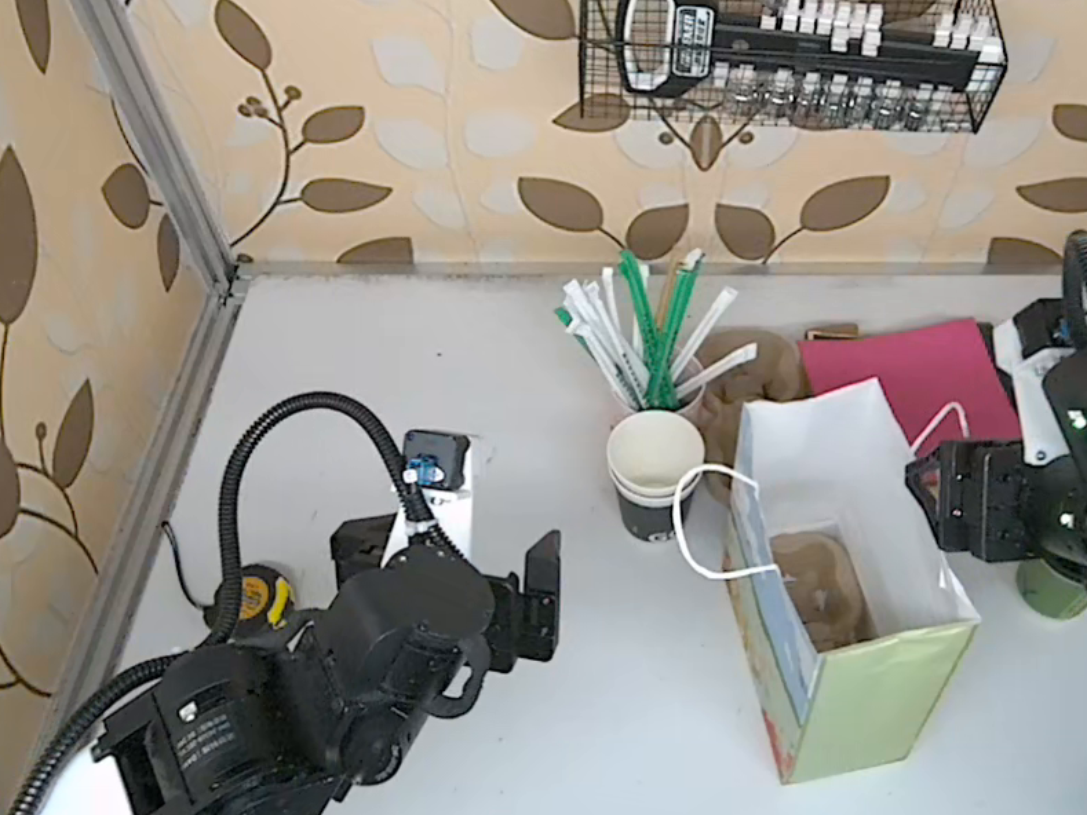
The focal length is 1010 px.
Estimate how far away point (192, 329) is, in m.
1.243
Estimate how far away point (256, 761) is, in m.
0.439
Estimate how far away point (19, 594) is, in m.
0.885
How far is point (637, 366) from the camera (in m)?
0.991
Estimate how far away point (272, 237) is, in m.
1.240
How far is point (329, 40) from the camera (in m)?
1.029
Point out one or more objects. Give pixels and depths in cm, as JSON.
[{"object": "stack of paper cups", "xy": [650, 452], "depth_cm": 91.7}, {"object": "single brown pulp cup carrier", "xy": [816, 569], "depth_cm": 95.5}, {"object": "green wrapped straw", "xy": [661, 329], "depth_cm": 97.5}, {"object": "black handheld tool in basket", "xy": [671, 35], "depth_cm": 85.3}, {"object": "white wrapped straw", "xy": [594, 314], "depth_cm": 94.3}]
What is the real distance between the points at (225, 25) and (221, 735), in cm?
80.1
